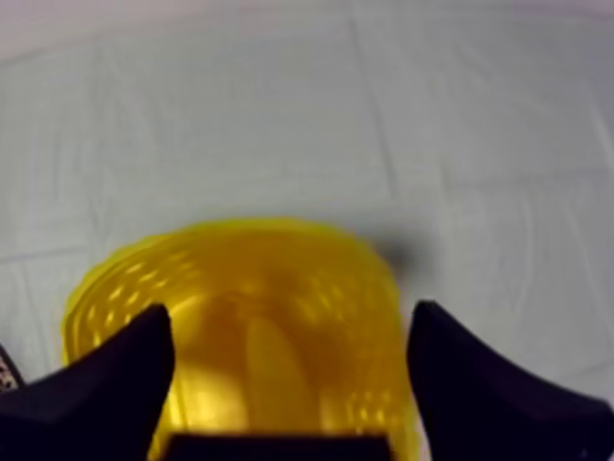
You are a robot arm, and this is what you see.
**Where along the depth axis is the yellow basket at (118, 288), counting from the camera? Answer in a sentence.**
It's 26.0 cm away.

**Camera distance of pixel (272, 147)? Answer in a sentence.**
The depth is 37.5 cm.

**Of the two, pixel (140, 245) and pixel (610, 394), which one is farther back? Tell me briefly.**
Pixel (610, 394), I'd say.

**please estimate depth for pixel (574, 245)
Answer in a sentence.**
The camera is 37.2 cm from pixel (574, 245).

